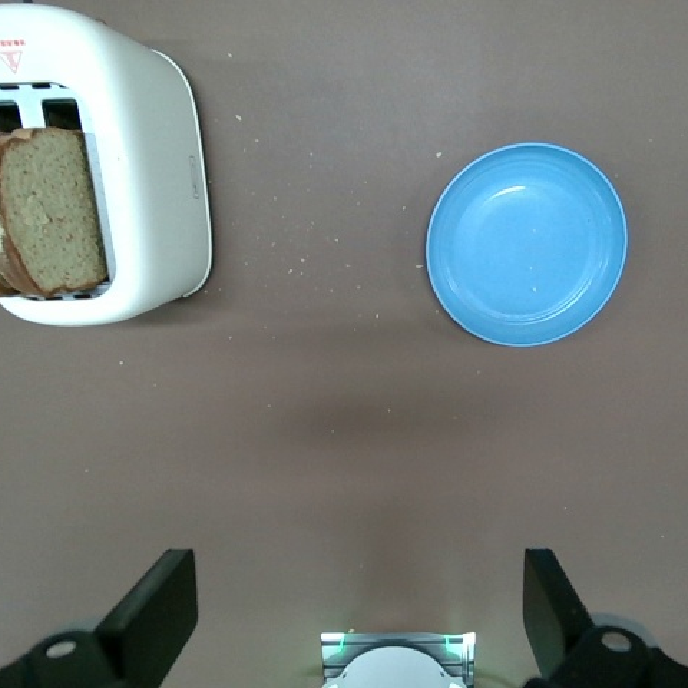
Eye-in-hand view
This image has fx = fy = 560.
Question: Q: in the gripper's frame, how should the end effector translate to align with the slice located at [35, 185]?
[1] right: 0.223 m / up: 0.151 m [2] left: 0.223 m / down: 0.151 m [3] right: 0.223 m / down: 0.151 m [4] left: 0.223 m / up: 0.151 m
Answer: 4

Question: How much does the wrist need to advance for the fingertips to be even with the slice located at [35, 185]?
[1] 0.336 m [2] 0.204 m
Answer: 2

